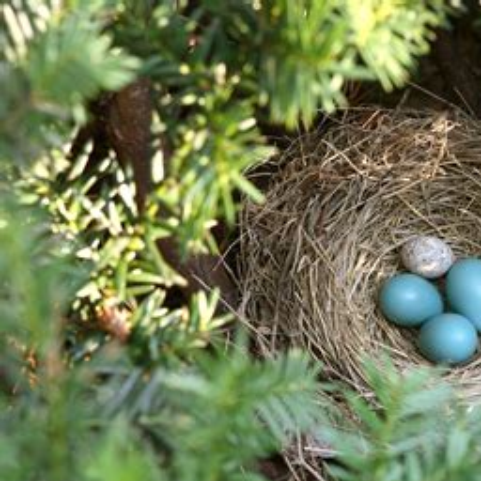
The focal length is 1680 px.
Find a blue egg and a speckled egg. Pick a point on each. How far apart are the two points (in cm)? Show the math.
Blue egg: at (474, 292), depth ≈ 62.6 cm
Speckled egg: at (427, 256), depth ≈ 63.2 cm
Gap across the image ≈ 2.2 cm
Depth gap = 63.2 - 62.6 = 0.6 cm
Straight-line distance = √(gap across the image² + depth gap²) = √(2.2² + 0.6²) = 2.3 cm
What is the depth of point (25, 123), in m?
0.413
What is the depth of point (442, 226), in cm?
64.2
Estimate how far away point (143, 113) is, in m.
0.457
